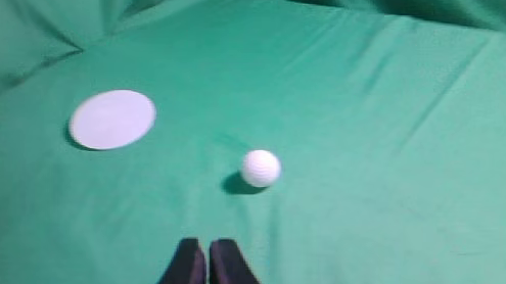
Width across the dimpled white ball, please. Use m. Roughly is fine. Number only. 0.04
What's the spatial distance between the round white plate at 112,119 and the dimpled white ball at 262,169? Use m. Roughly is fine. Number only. 0.27
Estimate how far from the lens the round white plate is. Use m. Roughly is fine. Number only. 0.71
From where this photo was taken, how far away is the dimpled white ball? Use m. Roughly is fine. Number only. 0.52
